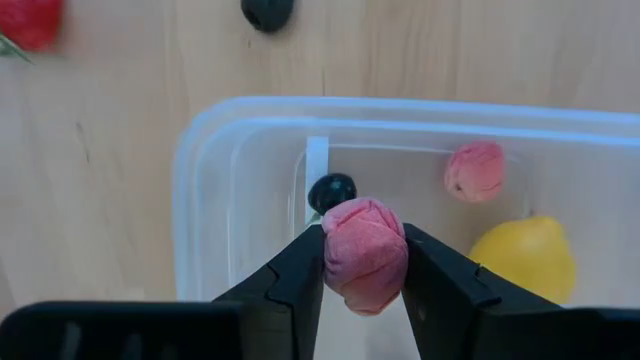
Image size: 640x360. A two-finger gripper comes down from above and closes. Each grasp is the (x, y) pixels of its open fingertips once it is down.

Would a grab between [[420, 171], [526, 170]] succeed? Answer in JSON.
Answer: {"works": true}

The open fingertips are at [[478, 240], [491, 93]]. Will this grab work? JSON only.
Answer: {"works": false, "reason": "blocked"}

